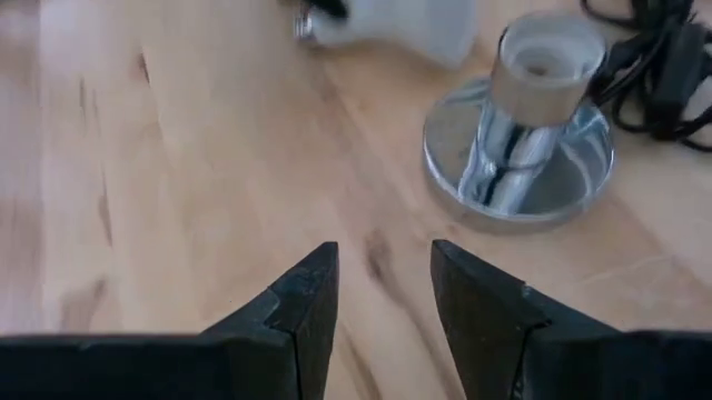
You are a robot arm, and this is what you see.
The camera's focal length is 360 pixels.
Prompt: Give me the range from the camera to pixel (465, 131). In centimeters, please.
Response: 21.6 centimeters

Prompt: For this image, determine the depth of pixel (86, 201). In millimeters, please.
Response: 240 millimeters

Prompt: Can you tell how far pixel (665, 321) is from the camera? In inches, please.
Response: 6.2 inches

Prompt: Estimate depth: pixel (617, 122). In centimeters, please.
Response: 20.1 centimeters

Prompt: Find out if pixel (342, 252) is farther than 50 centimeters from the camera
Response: nope

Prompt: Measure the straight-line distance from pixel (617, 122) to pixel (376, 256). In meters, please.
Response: 0.156 meters

